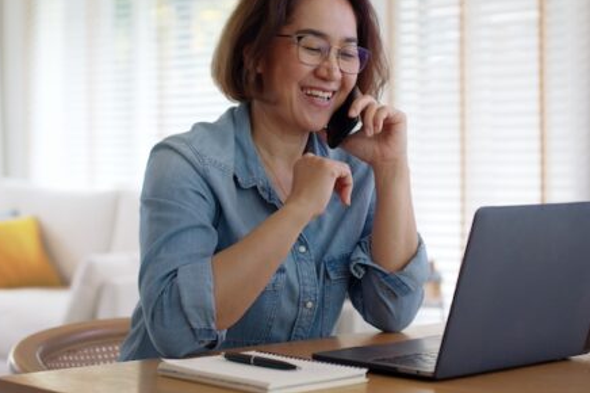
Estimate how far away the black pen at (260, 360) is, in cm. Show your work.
Edges: (223, 354), (297, 368)
Physical span across the line of sight ≈ 8.5 cm
Apparent span = √((297 − 223)² + (368 − 354)²) = 75 px
Focal length ≈ 1170 px
Distance = focal length × physical span / apparent span = 1170 × 8.5 / 75 = 132.6 cm
